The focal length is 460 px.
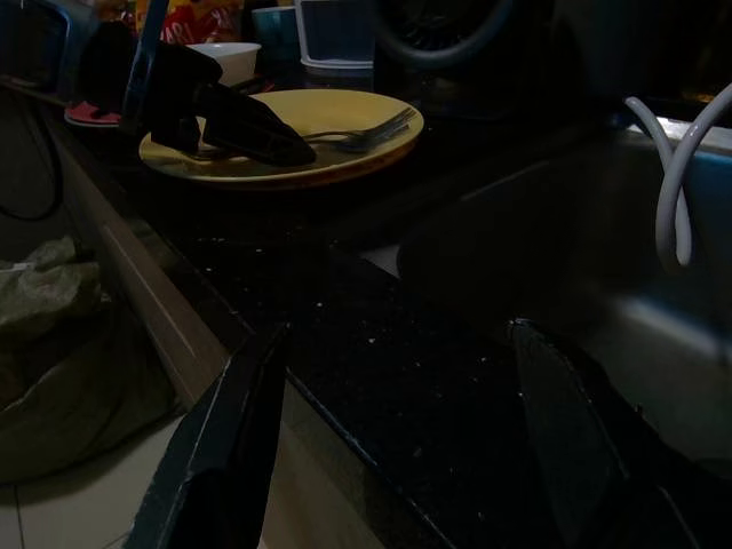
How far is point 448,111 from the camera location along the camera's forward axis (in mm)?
426

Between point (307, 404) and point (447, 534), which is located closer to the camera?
point (447, 534)

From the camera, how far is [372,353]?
16.8 cm

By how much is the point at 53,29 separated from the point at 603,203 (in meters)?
0.457

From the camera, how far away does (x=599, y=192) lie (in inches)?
17.77

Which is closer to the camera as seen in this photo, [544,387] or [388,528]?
[544,387]

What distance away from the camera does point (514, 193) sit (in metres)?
0.402

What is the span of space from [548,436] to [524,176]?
354 mm

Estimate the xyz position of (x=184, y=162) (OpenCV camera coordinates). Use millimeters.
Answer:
(-125, -70, 322)

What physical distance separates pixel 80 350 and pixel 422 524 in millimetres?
1090

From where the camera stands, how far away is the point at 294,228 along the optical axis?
0.258m

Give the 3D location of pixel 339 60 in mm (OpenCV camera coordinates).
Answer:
(-36, -290, 658)

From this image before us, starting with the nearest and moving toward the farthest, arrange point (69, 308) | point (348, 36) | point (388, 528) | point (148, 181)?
point (388, 528)
point (148, 181)
point (348, 36)
point (69, 308)

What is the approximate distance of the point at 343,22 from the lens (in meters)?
0.630

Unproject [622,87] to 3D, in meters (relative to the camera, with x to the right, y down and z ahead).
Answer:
(0.257, -0.175, 0.458)

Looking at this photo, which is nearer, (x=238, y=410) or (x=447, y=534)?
(x=238, y=410)

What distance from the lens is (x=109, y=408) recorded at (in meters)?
1.087

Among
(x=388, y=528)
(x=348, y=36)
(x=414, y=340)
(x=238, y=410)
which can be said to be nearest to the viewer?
(x=238, y=410)

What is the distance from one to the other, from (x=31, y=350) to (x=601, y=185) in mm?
1091

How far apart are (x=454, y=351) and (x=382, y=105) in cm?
30.1

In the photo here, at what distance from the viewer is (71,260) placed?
1051mm

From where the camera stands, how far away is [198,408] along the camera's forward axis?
0.077 metres

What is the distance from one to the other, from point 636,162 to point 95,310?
104.8cm
